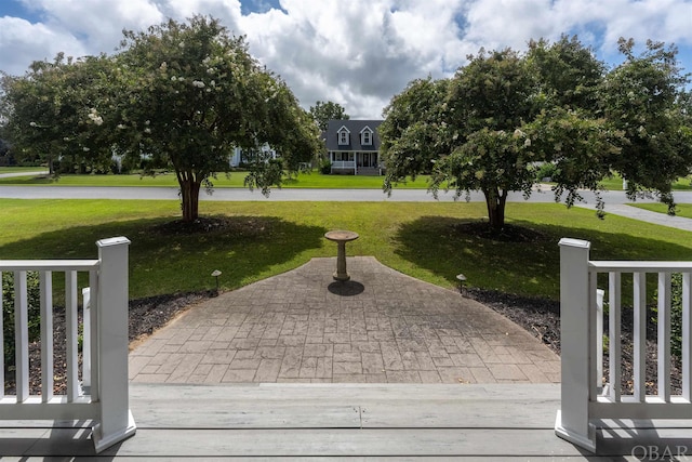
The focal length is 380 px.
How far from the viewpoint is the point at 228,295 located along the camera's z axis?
18.2ft

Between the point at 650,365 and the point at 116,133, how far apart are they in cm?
933

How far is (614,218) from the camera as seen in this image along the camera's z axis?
44.9 ft

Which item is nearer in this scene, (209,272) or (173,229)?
(209,272)

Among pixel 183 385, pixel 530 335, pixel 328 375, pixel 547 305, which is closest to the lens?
pixel 183 385

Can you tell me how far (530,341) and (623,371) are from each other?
862 mm

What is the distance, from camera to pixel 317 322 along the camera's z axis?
180 inches

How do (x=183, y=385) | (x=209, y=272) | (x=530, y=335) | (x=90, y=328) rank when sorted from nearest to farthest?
1. (x=90, y=328)
2. (x=183, y=385)
3. (x=530, y=335)
4. (x=209, y=272)

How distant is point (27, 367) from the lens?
193cm

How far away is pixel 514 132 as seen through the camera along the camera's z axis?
7.01 metres

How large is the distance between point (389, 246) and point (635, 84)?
5790mm

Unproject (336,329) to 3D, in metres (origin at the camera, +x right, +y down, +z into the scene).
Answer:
(-0.11, 1.14, 4.38)

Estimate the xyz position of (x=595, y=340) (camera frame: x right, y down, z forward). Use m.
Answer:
(1.24, 0.54, 1.87)

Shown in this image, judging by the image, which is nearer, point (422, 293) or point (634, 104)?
point (422, 293)

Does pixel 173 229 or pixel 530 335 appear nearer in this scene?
pixel 530 335

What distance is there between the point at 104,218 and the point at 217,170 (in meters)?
6.44

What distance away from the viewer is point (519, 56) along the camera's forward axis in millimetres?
8320

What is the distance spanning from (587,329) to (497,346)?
230 centimetres

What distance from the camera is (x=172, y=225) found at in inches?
412

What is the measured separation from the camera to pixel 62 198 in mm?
16297

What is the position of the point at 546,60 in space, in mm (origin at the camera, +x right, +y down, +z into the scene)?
(4595, -3914, 8641)

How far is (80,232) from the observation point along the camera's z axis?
33.3ft

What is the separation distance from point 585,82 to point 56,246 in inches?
491
